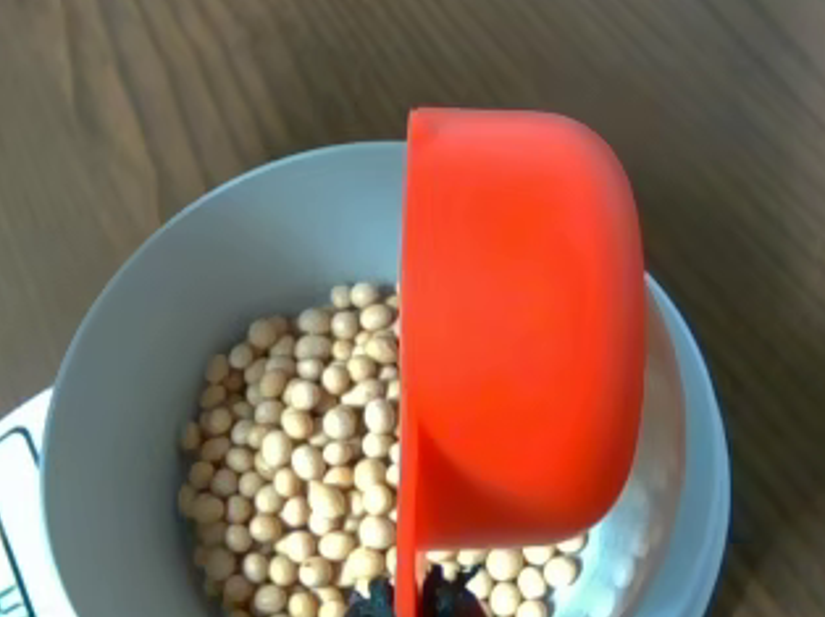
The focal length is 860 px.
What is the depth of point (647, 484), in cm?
15.2
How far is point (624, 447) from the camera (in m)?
0.094
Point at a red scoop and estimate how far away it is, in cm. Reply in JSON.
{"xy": [521, 237], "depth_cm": 9.4}
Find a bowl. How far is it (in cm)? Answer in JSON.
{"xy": [295, 232], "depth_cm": 19.3}
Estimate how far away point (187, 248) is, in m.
0.184
